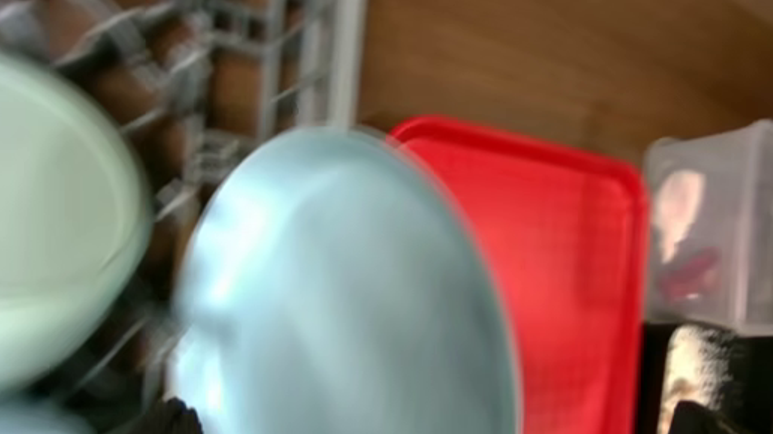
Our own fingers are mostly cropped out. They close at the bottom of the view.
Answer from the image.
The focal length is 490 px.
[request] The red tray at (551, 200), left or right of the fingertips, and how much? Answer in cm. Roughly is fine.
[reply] 10 cm right
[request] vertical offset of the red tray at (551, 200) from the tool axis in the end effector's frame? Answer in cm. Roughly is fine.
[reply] 7 cm down
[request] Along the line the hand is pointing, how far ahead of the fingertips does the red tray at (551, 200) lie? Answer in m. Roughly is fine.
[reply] roughly 0.32 m
